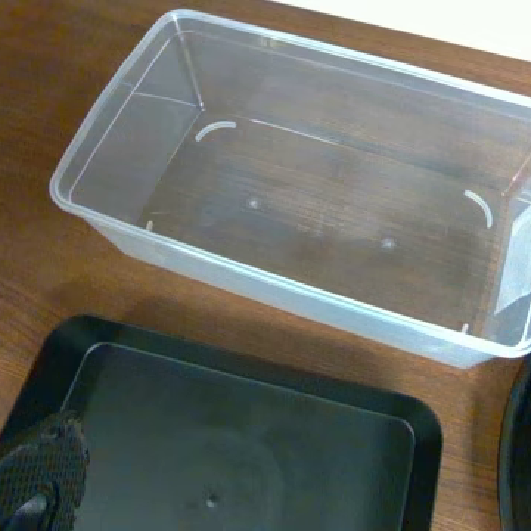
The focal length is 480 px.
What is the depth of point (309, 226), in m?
0.401
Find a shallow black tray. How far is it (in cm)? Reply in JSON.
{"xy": [239, 443], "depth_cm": 33.0}
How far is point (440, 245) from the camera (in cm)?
39.5
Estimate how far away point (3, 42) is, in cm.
48.7
